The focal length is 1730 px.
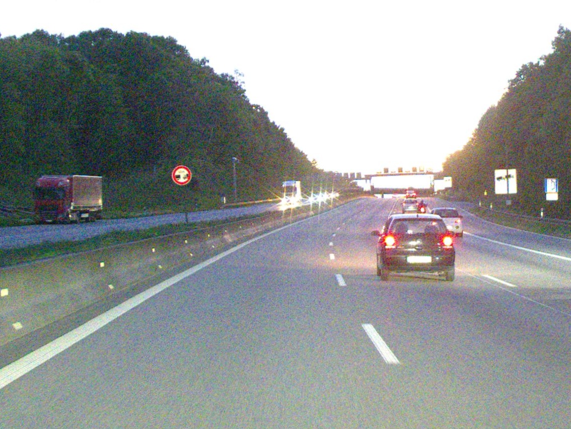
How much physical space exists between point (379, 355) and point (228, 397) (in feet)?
14.5

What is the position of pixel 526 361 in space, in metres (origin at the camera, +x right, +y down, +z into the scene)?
(2.49, 1.51, 17.87)

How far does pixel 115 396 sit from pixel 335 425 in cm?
250

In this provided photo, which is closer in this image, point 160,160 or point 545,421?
point 545,421

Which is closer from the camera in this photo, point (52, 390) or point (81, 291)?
point (52, 390)

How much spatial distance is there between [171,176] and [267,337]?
46324mm

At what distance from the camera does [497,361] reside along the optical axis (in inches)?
705

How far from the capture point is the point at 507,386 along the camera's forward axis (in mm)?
15295

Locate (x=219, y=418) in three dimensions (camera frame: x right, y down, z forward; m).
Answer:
(-0.49, 1.51, 12.90)

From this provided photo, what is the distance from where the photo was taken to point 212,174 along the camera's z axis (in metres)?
67.3

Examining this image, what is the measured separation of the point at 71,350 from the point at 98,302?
8.04 meters

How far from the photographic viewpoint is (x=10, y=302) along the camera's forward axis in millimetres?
19913

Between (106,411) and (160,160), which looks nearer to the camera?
(106,411)

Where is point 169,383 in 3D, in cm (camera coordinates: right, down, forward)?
(-104, 150, 1548)

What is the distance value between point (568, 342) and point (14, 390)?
26.1ft

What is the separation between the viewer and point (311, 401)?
14.1m

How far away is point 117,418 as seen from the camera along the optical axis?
1298cm

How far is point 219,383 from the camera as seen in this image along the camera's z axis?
51.2 ft

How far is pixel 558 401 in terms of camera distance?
14.2 m

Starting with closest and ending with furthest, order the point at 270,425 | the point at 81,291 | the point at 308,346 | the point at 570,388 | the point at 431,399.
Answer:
1. the point at 270,425
2. the point at 431,399
3. the point at 570,388
4. the point at 308,346
5. the point at 81,291

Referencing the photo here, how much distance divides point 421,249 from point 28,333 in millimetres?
16393

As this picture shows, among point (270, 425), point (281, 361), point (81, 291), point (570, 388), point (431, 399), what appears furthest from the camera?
point (81, 291)

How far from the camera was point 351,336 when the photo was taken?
2119 centimetres
